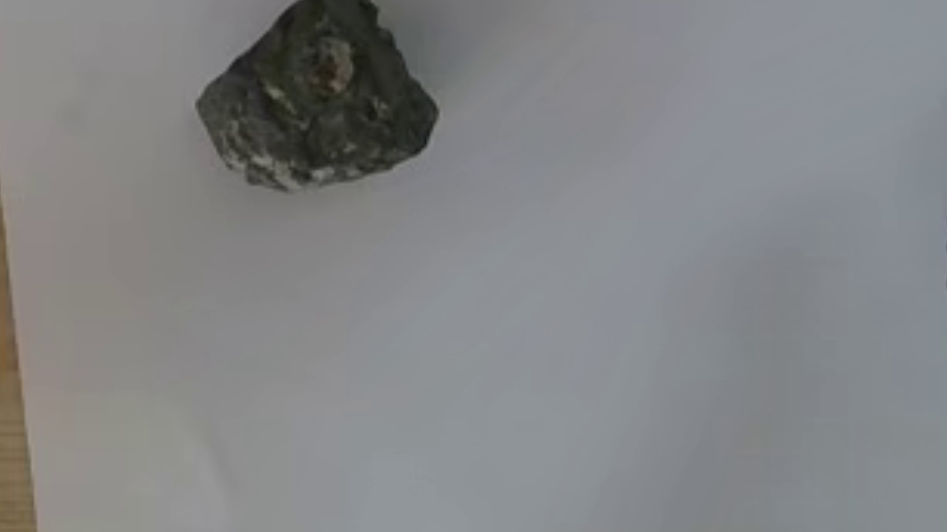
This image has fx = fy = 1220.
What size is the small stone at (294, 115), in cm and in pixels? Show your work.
Real size ≈ 2.4 cm
Edges: (222, 160), (398, 51)
Size in pixels = √((398 - 222)² + (160 - 51)²) = 207 px
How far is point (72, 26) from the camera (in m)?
0.145
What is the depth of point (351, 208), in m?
0.151
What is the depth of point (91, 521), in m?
0.165
